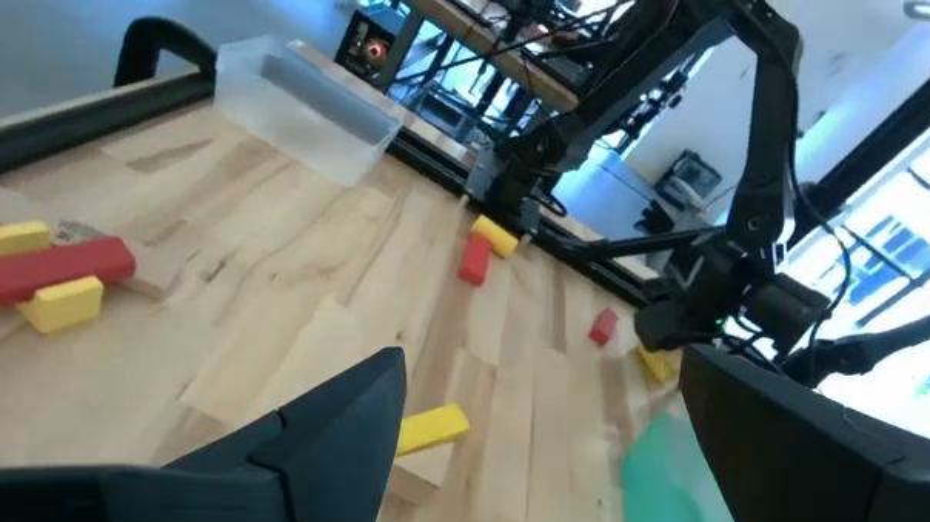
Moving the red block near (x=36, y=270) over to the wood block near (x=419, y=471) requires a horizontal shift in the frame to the right.
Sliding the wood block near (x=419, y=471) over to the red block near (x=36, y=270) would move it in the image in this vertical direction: up.
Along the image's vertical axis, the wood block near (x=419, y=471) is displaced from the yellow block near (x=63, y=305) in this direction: down.
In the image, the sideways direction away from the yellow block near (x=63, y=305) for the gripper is right.
